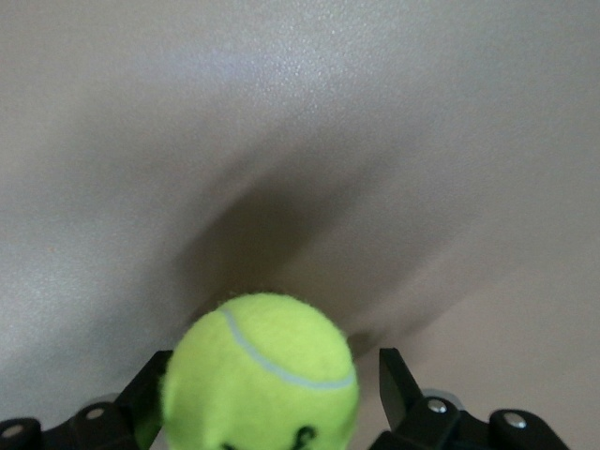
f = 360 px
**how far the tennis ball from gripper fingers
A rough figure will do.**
6 cm.

